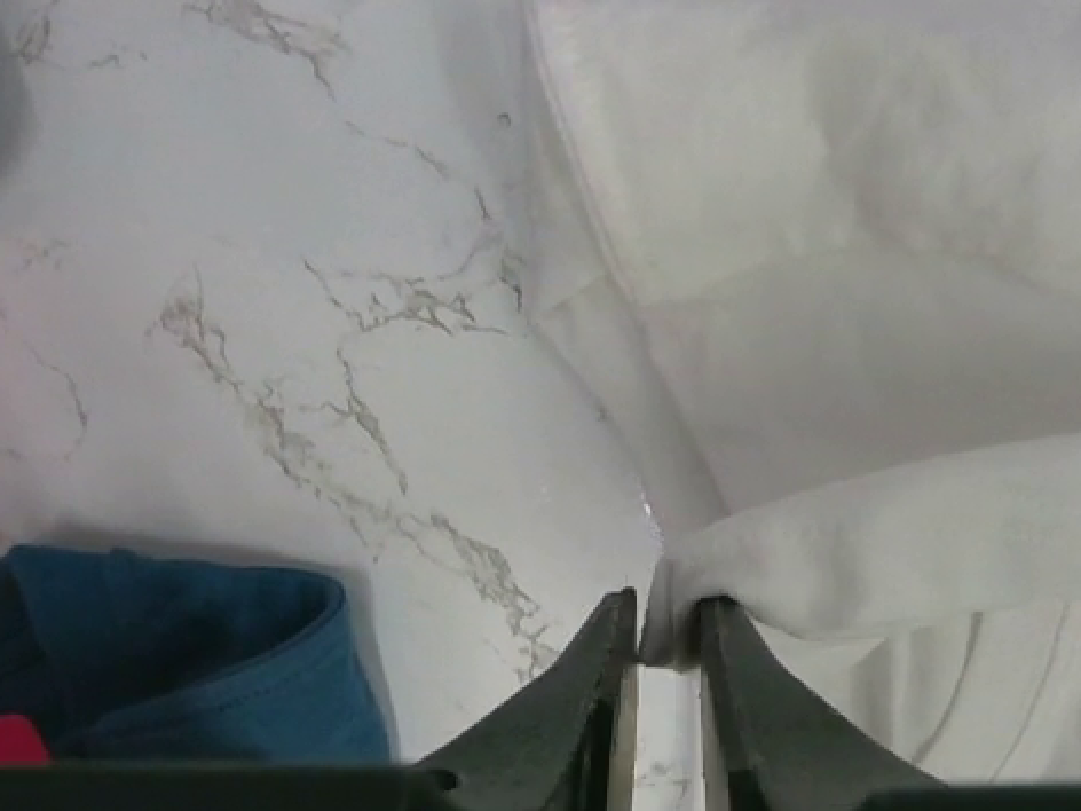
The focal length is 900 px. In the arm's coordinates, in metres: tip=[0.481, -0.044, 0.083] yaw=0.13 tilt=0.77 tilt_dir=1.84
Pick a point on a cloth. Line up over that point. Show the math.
Cloth: at (131, 656)
Going straight down, the gripper lands at: (667, 610)
Offset right in the image ~ -0.142 m
Offset up in the image ~ -0.028 m
Image right, in the arm's axes = (cos(yaw), sin(yaw)) = (cos(0.13), sin(0.13)) = (0.992, 0.130)
Image up, in the arm's axes = (-sin(yaw), cos(yaw)) = (-0.130, 0.992)
Move = offset right * image right + offset up * image up = -0.142 * (0.992, 0.130) + (-0.028) * (-0.130, 0.992) = (-0.137, -0.046) m
New position = tip + move = (0.481, -0.044) + (-0.137, -0.046) = (0.344, -0.090) m
Length of the move = sqrt((-0.137)**2 + (-0.046)**2) = 0.145 m
Already lined up (within 0.02 m)? 0.145 >= 0.02, so no
